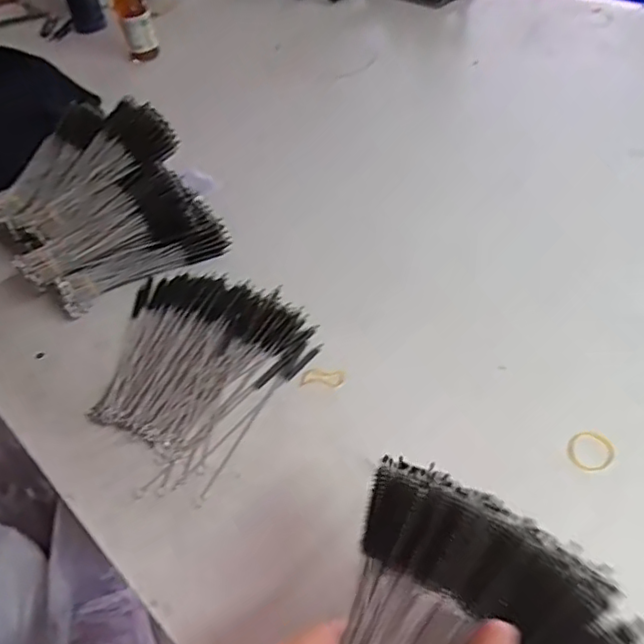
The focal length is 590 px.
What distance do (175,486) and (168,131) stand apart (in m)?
0.406

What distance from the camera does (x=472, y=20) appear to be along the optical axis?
116.0 centimetres

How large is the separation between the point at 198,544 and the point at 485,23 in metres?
1.055

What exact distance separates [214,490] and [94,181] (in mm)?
391

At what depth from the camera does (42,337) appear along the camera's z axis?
679mm

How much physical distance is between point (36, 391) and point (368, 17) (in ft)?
3.184

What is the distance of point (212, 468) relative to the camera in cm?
52.9

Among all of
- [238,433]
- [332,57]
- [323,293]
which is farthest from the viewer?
[332,57]

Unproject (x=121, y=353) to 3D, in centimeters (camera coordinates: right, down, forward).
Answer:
(-21.4, 3.4, 62.7)

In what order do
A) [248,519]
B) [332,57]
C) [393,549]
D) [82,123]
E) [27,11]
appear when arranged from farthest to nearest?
[27,11] → [332,57] → [82,123] → [248,519] → [393,549]

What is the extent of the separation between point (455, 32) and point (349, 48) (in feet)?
0.702

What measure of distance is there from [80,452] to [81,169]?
0.341m

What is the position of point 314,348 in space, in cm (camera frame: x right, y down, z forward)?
(-0.8, 2.7, 60.5)

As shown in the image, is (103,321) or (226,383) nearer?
(226,383)

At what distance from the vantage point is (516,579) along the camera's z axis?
0.986 feet

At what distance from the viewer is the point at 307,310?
24.65 inches

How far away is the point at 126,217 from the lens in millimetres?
674

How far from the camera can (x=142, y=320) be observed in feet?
2.155

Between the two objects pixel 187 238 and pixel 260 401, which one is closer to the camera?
pixel 260 401

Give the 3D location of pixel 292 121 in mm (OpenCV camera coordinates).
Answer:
(-54, -367, 1075)

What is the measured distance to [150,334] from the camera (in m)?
0.634

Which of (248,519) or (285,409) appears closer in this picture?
(248,519)

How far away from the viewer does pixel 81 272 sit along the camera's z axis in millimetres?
681
